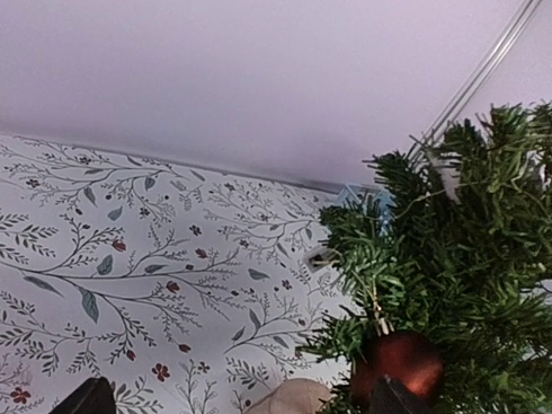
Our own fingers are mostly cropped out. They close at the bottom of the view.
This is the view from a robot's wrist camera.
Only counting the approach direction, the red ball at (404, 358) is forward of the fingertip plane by 0.051 meters.
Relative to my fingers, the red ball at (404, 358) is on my right.
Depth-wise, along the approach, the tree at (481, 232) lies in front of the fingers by 0.081 meters.
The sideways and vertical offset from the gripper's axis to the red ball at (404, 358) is 0.076 meters right and 0.045 meters down.
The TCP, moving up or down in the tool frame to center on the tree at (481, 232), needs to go 0.004 meters up.
